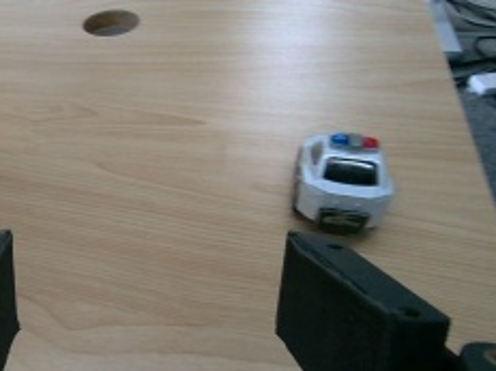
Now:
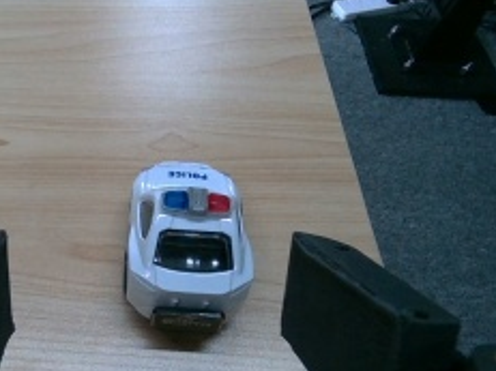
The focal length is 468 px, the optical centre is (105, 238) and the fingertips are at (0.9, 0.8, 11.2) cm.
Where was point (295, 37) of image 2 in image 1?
[428, 68]
